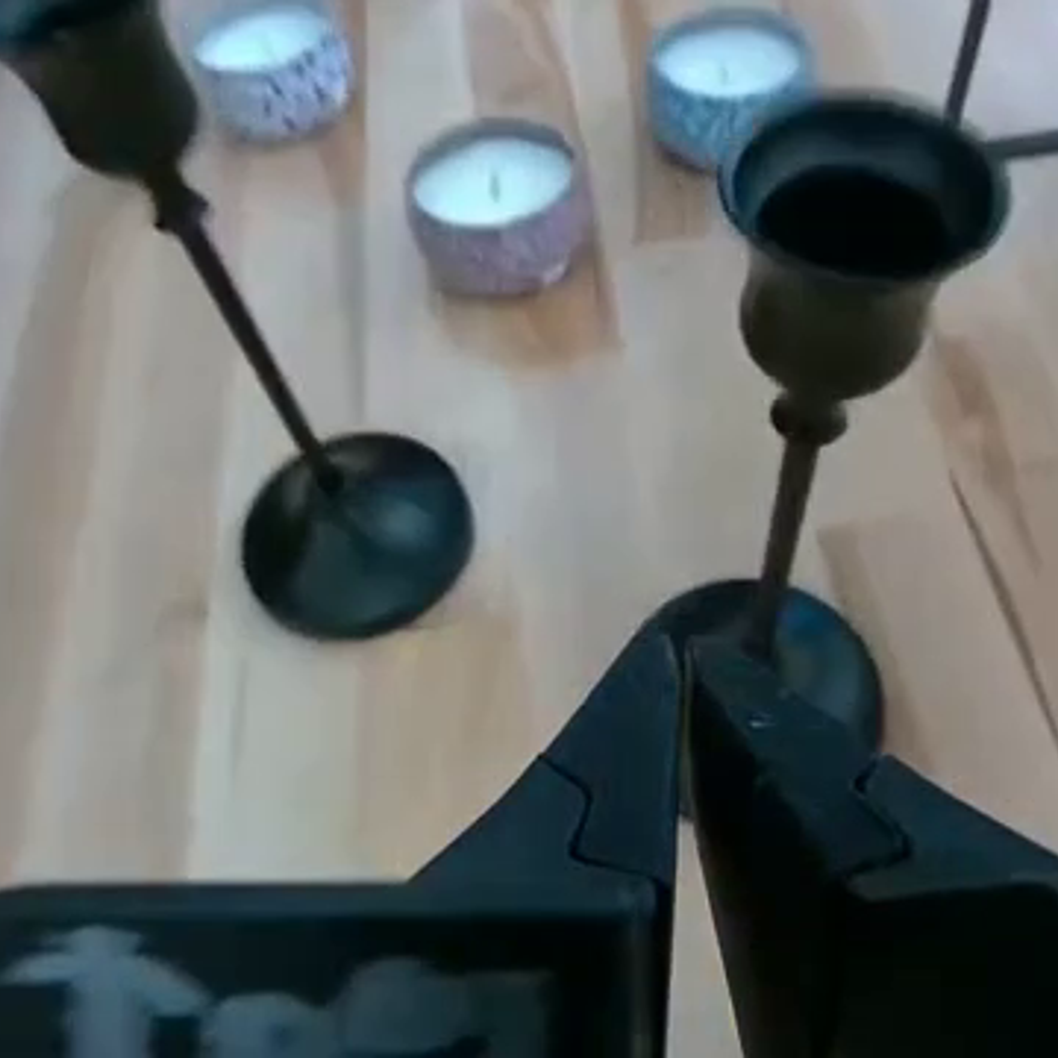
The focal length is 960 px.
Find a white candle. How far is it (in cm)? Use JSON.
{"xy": [498, 177], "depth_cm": 32.2}
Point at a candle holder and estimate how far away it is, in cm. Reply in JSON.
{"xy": [360, 518], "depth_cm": 26.9}
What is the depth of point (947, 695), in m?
0.25
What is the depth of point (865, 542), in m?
0.28
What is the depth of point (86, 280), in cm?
35.8
